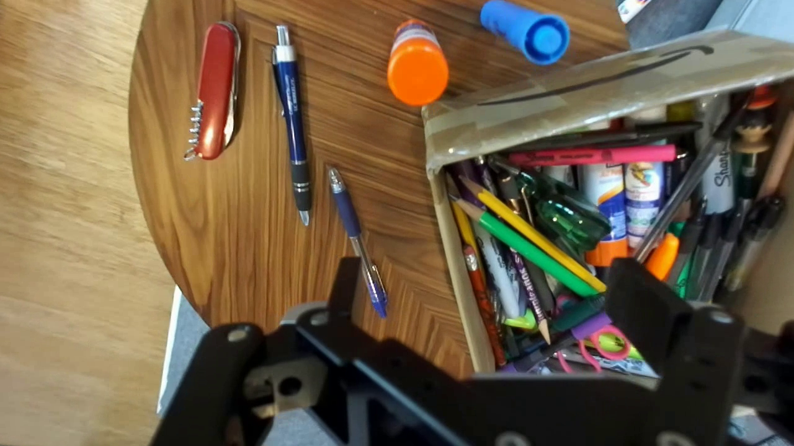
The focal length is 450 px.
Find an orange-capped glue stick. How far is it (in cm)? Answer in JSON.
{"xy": [417, 75], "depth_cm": 20.1}
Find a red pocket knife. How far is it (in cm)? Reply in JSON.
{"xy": [213, 110], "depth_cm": 30.1}
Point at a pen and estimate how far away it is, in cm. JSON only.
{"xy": [340, 192], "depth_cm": 33.2}
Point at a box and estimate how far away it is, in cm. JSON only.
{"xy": [513, 116], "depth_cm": 23.5}
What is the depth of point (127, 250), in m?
1.537
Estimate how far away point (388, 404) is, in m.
0.085
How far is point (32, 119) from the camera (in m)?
1.314
